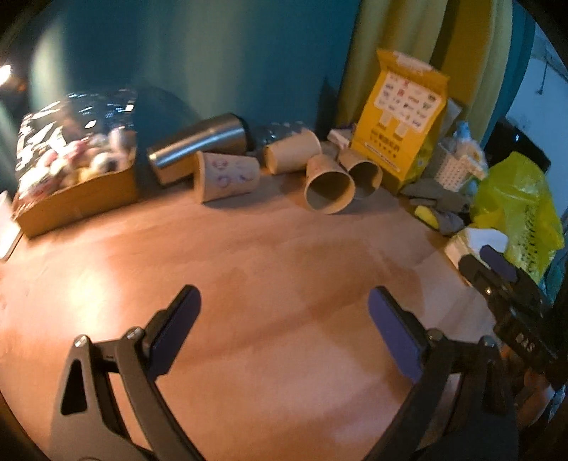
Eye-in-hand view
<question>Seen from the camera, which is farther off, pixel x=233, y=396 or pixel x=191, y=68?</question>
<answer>pixel x=191, y=68</answer>
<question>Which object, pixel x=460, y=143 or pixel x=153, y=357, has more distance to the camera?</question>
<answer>pixel x=460, y=143</answer>
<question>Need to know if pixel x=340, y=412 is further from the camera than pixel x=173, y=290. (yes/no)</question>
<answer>no</answer>
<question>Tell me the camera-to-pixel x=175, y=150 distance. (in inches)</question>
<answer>10.5</answer>
